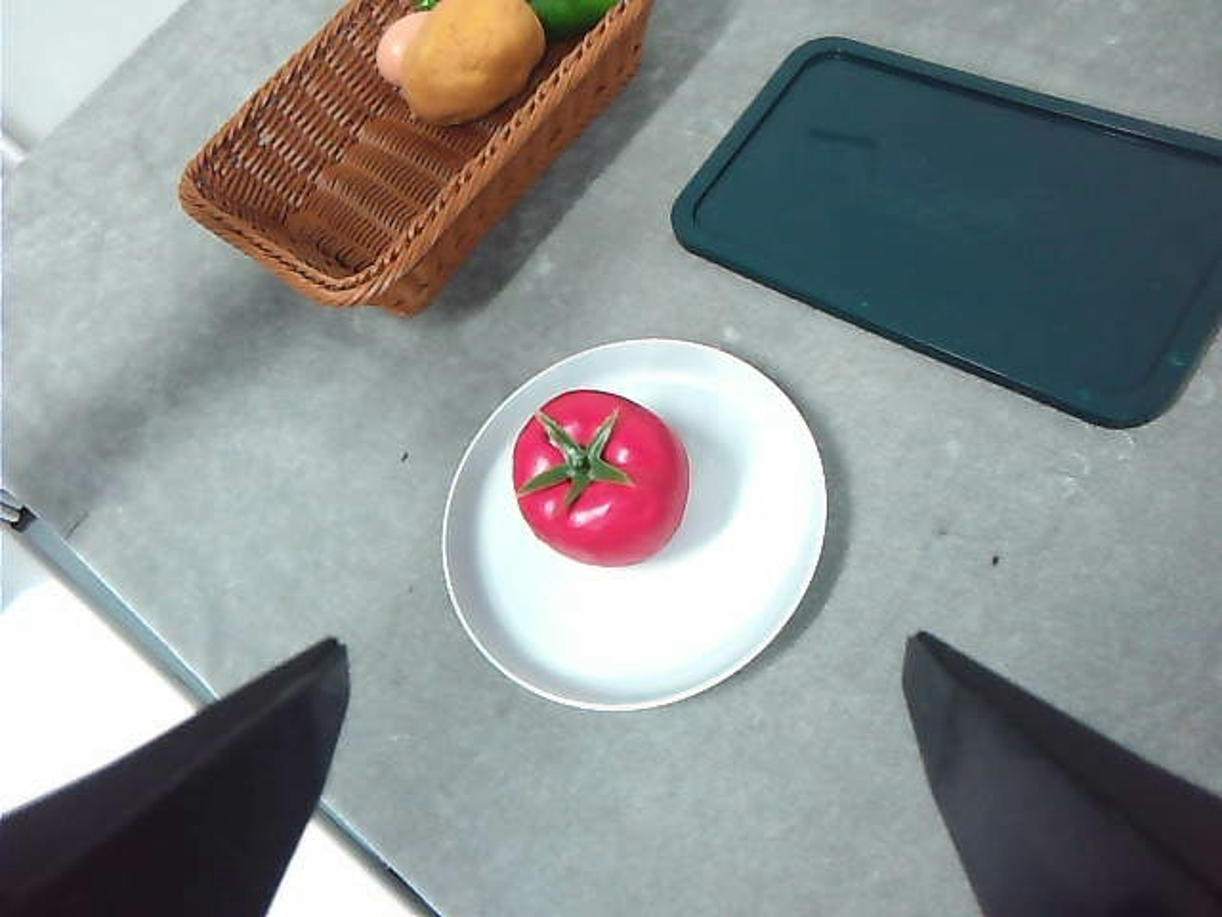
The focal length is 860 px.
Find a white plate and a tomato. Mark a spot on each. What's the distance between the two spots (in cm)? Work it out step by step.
White plate: at (600, 639), depth ≈ 39.5 cm
Tomato: at (600, 467), depth ≈ 36.6 cm
Gap in the image plane ≈ 7.9 cm
Depth gap = 39.5 - 36.6 = 2.9 cm
Straight-line distance = √(gap in the image plane² + depth gap²) = √(7.9² + 2.9²) = 8.4 cm
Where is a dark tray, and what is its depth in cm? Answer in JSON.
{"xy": [1028, 237], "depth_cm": 42.5}
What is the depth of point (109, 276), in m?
0.604
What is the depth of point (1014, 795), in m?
0.093
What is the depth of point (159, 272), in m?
0.592
